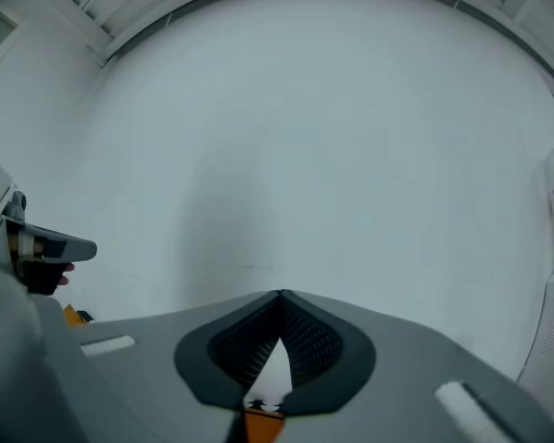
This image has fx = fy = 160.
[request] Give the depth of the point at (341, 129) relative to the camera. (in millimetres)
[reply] Looks like 302 mm.
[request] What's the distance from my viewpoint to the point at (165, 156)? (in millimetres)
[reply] I'd estimate 380 mm.
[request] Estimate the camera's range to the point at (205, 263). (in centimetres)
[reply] 34.2 cm from the camera.
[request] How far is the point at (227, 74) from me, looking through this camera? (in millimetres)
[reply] 372 mm.
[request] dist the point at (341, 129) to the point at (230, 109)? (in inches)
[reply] Roughly 10.9 in.
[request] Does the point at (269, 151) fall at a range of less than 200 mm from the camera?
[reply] No
